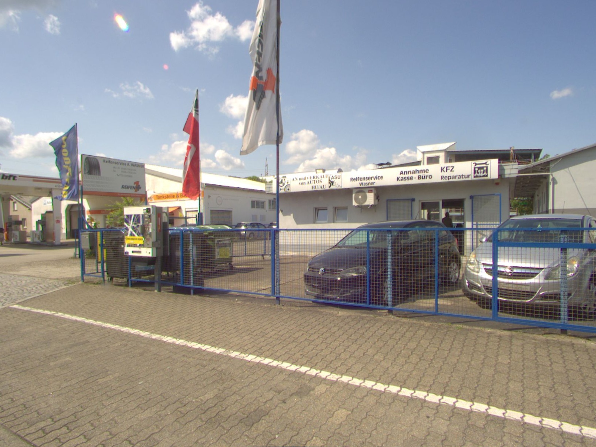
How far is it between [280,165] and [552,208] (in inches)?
1155

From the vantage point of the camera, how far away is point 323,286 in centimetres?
626

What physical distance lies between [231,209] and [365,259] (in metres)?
28.0

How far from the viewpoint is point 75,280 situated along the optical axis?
9.47 m

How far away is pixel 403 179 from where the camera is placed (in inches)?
541

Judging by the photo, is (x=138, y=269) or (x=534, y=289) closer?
(x=534, y=289)

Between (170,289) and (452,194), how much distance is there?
10382 millimetres

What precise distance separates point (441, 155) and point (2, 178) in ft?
229

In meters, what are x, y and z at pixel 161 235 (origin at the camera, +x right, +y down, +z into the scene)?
(-2.87, 0.23, 7.64)

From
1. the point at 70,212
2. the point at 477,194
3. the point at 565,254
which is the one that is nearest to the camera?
the point at 565,254

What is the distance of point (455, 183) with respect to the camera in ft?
44.4

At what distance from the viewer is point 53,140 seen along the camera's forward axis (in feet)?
55.6

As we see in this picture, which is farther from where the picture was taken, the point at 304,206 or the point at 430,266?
the point at 304,206

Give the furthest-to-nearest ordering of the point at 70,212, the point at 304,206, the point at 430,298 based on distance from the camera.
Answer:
the point at 70,212, the point at 304,206, the point at 430,298

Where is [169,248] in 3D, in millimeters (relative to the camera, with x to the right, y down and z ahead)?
(-2764, 519, 7812)

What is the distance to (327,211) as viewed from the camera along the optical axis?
703 inches

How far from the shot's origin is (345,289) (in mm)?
6078

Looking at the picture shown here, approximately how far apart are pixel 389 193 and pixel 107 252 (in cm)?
1039

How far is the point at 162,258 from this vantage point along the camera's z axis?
307 inches

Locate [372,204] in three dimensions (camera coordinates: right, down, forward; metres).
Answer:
(2.93, -0.71, 14.55)

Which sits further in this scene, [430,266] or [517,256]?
[430,266]

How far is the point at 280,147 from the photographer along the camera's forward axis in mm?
6320

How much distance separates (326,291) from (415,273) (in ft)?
5.82
